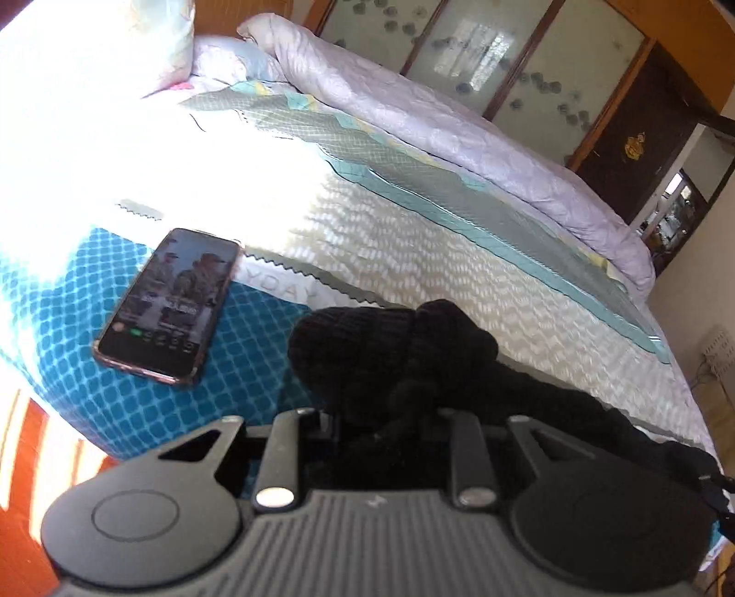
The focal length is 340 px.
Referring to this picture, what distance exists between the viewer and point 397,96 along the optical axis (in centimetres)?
102.7

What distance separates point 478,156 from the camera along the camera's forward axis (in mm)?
985

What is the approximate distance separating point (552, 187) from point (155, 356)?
1231mm

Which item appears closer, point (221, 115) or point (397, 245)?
point (397, 245)

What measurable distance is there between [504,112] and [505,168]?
1287 mm

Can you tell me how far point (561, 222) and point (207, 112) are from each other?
1.102 metres

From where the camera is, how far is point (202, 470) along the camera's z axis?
0.211ft

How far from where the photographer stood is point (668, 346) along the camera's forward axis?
74.2cm

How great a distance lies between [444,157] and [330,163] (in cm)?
59.6

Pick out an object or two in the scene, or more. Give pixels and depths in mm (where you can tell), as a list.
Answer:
- pants (395, 354)
- rolled lilac quilt (437, 124): 972 mm
- phone (170, 303): 209 mm
- blue patterned bedcover (69, 299)

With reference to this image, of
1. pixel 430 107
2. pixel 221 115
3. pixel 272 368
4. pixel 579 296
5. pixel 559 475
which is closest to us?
pixel 559 475

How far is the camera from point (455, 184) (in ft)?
2.441

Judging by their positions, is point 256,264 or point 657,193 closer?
point 256,264

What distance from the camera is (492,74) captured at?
172.5 cm

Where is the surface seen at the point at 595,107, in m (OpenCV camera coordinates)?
(1.488, -1.403, 1.648)

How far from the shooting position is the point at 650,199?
2159 mm

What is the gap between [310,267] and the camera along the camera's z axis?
0.313 metres

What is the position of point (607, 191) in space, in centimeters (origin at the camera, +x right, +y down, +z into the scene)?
(187.5, -99.7, 218.1)
